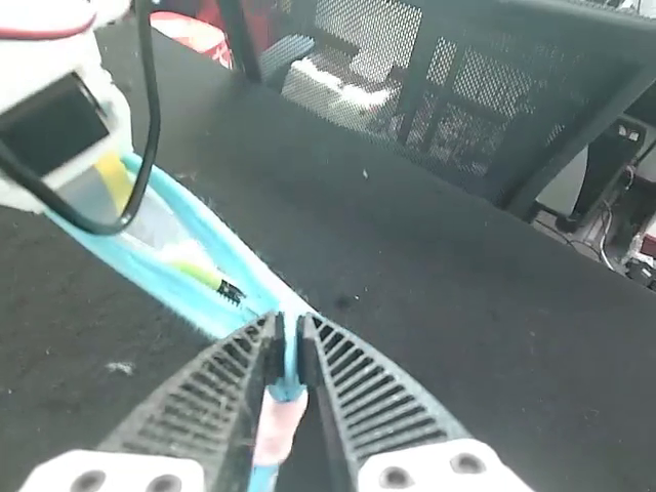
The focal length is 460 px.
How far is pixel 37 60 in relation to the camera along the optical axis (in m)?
0.133

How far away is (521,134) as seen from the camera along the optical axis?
47.8 cm

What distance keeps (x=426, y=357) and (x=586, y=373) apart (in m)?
0.118

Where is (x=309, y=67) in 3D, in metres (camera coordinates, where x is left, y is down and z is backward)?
(0.016, -0.216, -0.578)

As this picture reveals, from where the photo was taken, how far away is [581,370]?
0.341 metres

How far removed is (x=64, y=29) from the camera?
134 millimetres

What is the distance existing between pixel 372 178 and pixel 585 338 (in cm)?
23.0

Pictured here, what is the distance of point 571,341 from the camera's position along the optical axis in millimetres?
357

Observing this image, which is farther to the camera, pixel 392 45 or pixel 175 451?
pixel 392 45

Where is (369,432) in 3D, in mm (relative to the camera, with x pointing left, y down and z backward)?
(-9, 36, -87)

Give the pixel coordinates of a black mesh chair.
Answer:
(482, 92)

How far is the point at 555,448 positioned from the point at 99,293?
332 millimetres

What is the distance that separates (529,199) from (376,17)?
25.2 cm

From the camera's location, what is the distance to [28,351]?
309mm

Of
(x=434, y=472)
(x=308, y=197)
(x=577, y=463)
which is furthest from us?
(x=308, y=197)

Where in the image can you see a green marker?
[199, 272]

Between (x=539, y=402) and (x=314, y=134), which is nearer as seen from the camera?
(x=539, y=402)

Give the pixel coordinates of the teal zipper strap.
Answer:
(288, 374)

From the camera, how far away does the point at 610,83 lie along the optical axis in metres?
0.401

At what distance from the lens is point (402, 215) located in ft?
1.415
